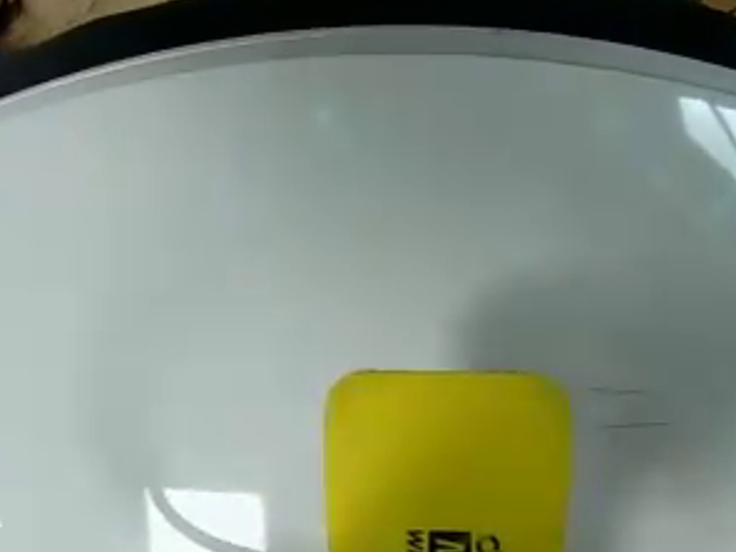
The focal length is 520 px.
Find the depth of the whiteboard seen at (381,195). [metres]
0.196 m
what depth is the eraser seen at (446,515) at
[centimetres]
8.6 cm
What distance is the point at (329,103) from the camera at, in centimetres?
20.8 cm
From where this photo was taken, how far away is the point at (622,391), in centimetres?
16.9 cm
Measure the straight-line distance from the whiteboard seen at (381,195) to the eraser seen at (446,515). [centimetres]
13.2 cm
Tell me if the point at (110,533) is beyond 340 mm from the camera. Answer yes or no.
no
